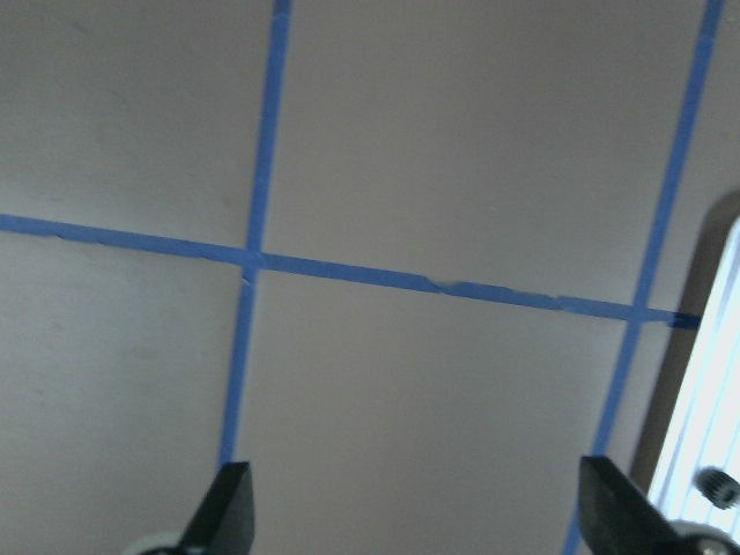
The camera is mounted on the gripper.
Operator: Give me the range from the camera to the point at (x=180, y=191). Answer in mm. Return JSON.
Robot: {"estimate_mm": 313}
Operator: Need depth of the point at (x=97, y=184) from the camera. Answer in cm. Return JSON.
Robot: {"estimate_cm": 31.1}
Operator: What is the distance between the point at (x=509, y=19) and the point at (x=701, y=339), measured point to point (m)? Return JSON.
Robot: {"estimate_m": 0.228}
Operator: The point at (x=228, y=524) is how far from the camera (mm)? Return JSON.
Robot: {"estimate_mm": 121}
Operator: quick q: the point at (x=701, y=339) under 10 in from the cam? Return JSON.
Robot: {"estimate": false}
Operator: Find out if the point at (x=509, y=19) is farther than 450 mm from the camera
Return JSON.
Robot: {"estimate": false}
